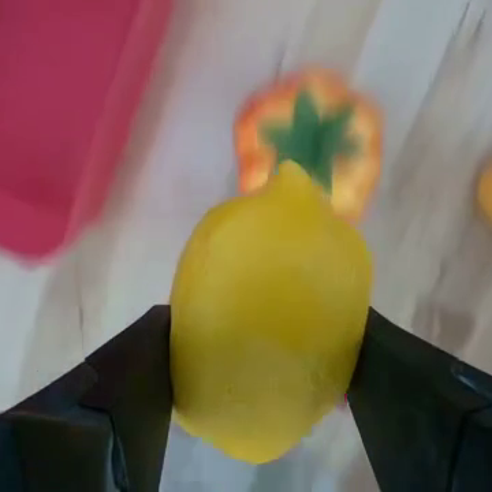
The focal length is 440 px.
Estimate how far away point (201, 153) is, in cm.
26.5
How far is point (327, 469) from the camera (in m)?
0.297
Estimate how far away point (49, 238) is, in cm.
21.9
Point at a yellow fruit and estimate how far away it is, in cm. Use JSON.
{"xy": [272, 280], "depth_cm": 8.6}
